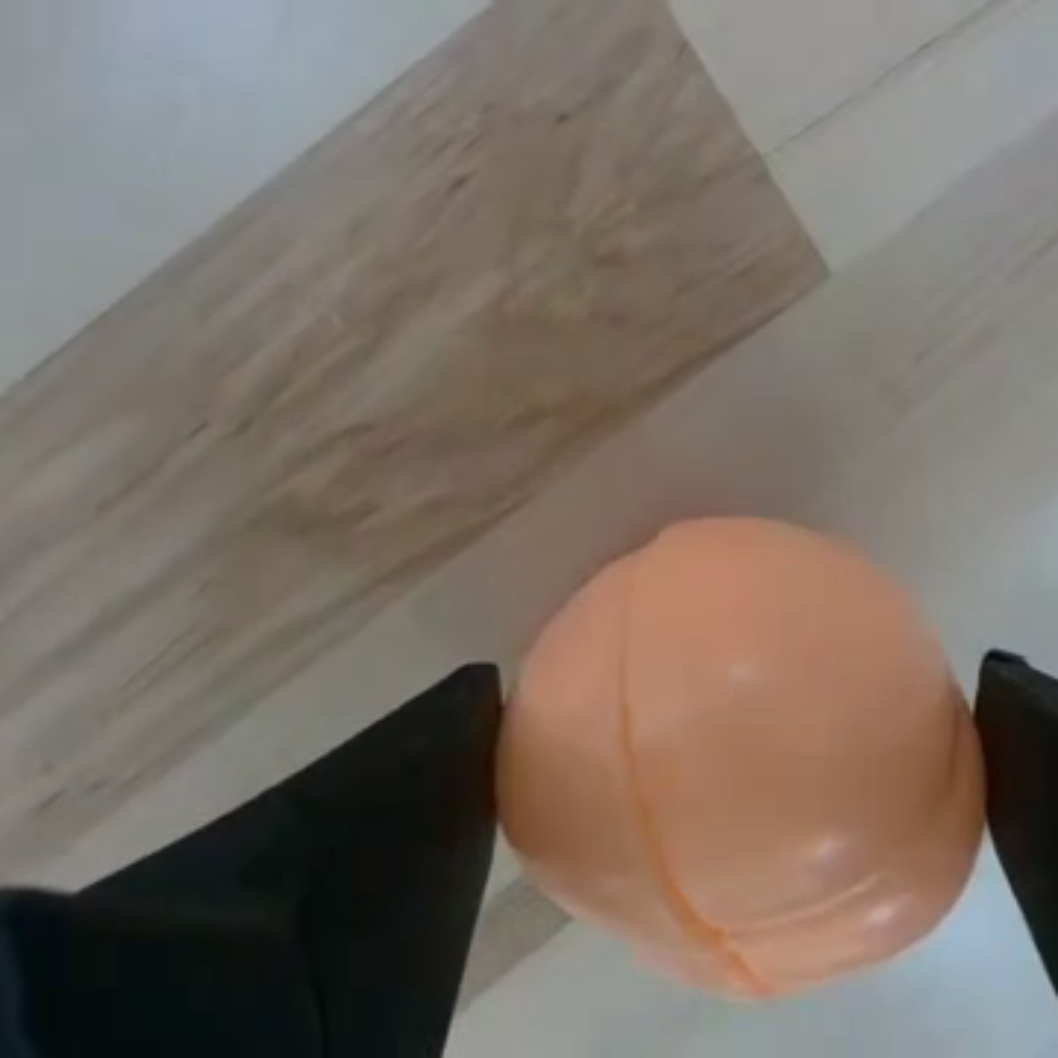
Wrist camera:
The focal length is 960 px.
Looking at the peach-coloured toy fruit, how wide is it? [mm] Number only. 50
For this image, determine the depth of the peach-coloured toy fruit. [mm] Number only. 87
